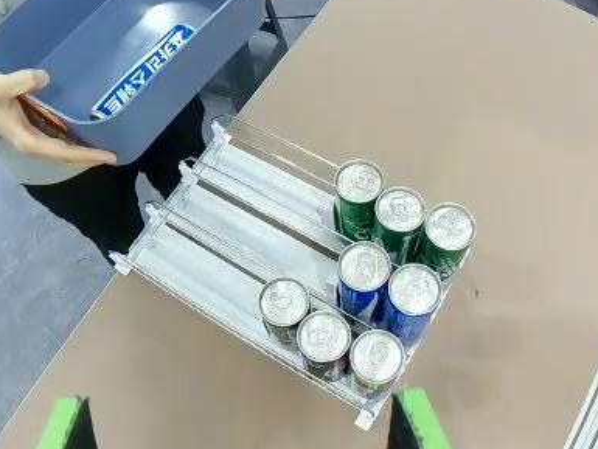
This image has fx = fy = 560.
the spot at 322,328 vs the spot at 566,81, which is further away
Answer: The spot at 566,81
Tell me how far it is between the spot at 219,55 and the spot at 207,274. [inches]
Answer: Approximately 10.7 inches
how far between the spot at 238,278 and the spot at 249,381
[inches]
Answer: Approximately 5.0 inches
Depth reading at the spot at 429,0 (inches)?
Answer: Approximately 34.4 inches
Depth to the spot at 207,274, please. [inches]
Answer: Approximately 27.2 inches
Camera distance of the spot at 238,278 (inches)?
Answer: Approximately 27.0 inches
